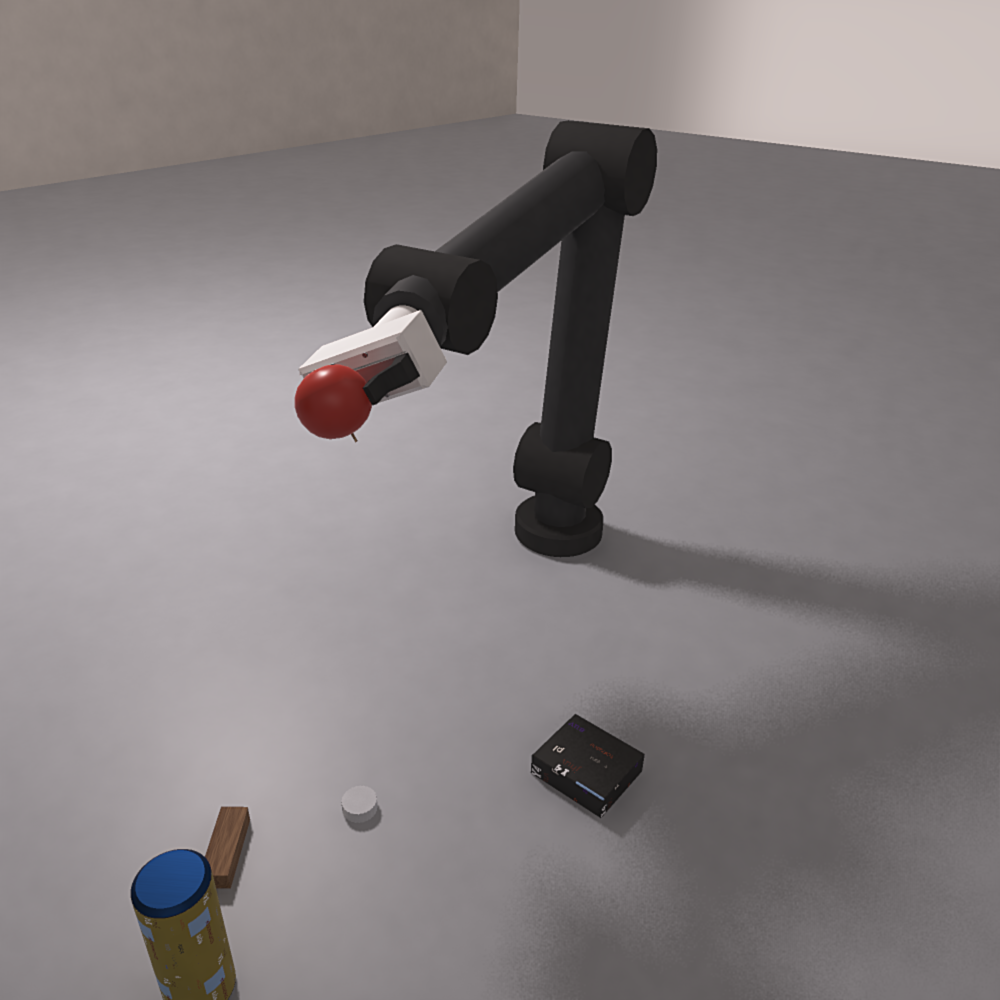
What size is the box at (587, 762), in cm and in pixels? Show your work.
Actual size ≈ 8.7 cm
Opposite edges: (549, 738), (626, 788)
Apparent size = √((626 − 549)² + (788 − 738)²) = 92 px
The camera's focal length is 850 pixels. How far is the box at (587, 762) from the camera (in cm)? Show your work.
Depth = focal length × actual size / apparent size = 850 × 8.7 / 92 = 80.4 cm
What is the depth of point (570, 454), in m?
1.11
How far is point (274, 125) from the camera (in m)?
3.92
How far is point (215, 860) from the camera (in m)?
0.73
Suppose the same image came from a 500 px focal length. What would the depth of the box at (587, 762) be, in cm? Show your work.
Depth = focal length × actual size / apparent size = 500 × 8.7 / 92 = 47.3 cm
